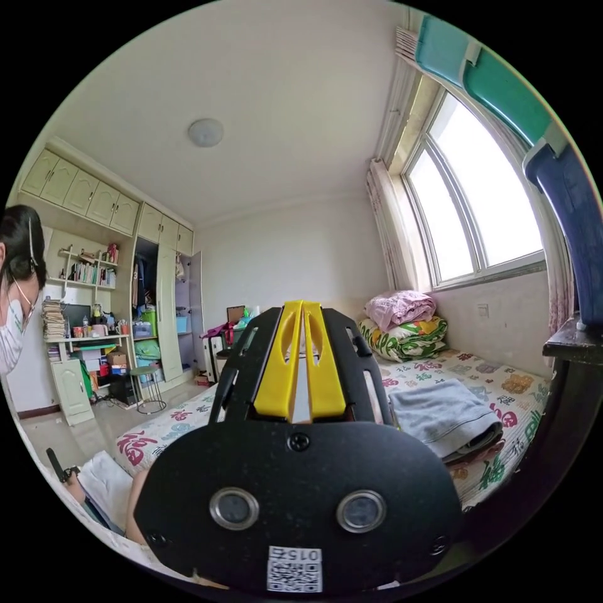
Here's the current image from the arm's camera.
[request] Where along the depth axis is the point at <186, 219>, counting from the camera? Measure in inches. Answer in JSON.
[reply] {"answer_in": 137.4}
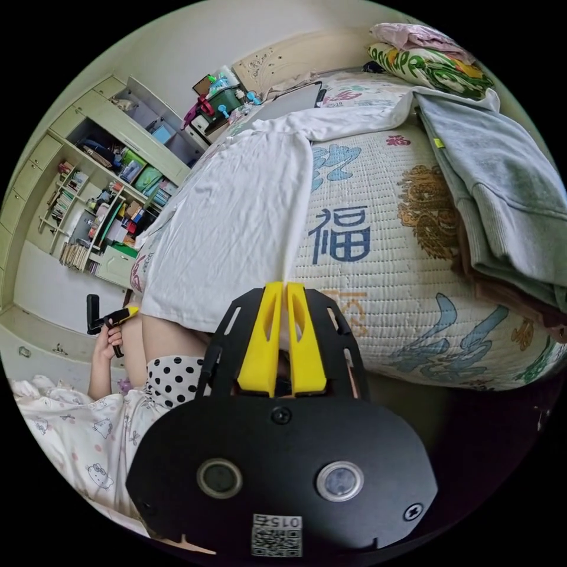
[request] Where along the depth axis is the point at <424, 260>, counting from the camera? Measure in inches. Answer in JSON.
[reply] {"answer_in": 6.9}
